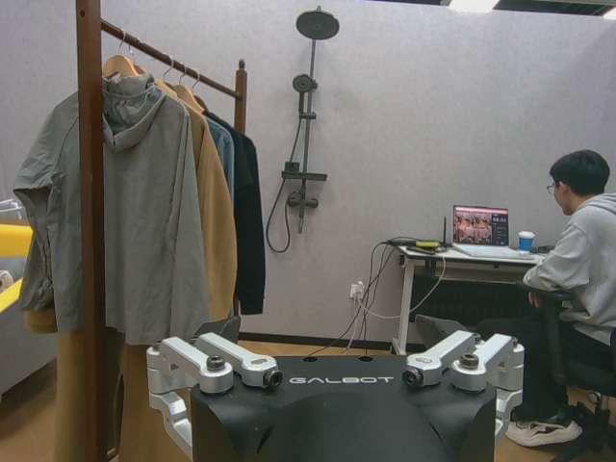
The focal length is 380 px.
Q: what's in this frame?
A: A robot's view of a room with clothes hanging on a wooden rack, a shower set on the wall, and a person sitting by a desk with a laptop.
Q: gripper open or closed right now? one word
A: Open
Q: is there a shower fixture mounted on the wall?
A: Yes, a dark one.
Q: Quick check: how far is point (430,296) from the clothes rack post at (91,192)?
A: The distance is about 185 cm.
